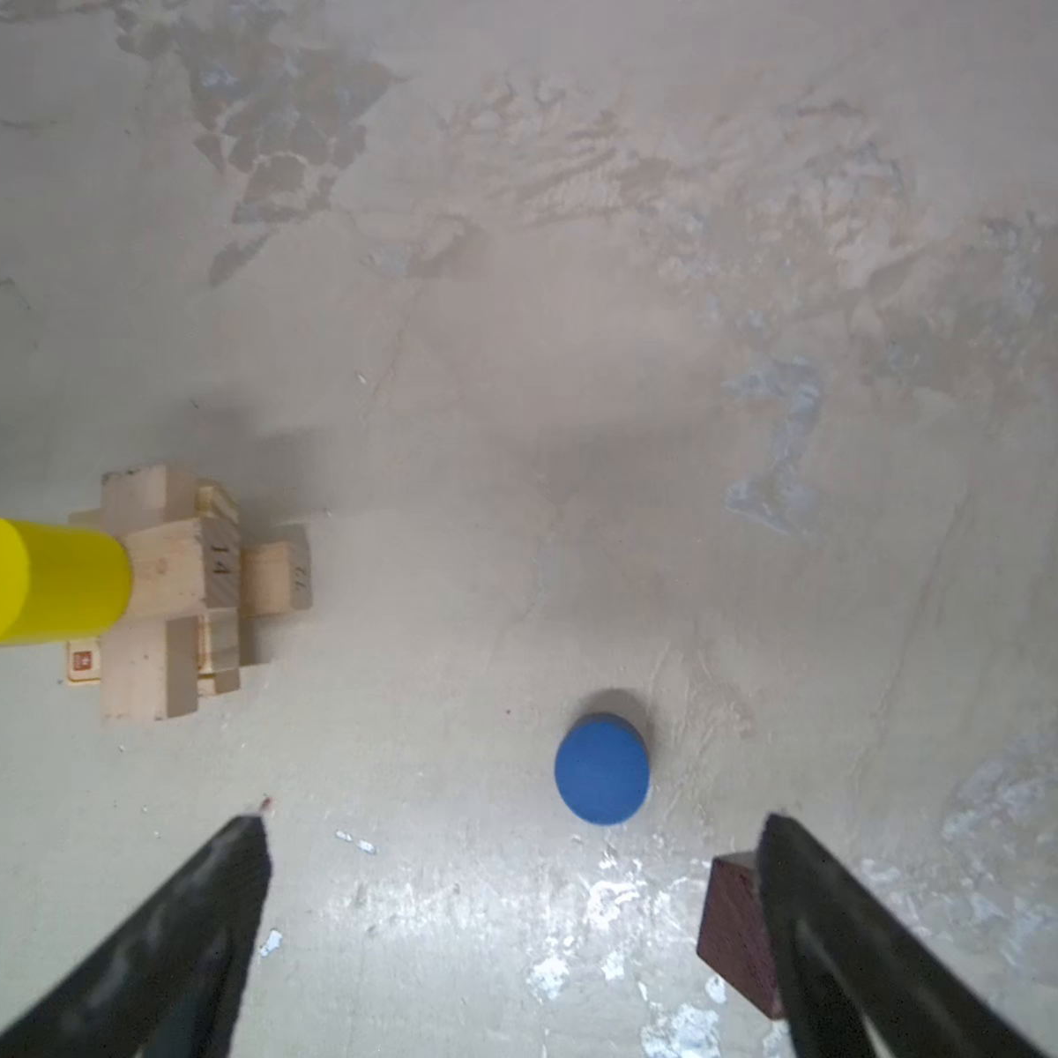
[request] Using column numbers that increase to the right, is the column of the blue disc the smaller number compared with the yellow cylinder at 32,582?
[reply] no
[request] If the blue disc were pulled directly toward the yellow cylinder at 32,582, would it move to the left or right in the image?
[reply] left
